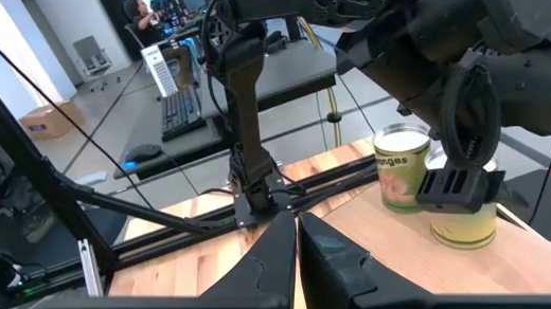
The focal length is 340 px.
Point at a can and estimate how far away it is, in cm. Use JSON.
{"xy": [402, 141], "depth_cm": 41.5}
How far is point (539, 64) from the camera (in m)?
0.246
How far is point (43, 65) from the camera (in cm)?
514.7
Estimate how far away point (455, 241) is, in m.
0.382
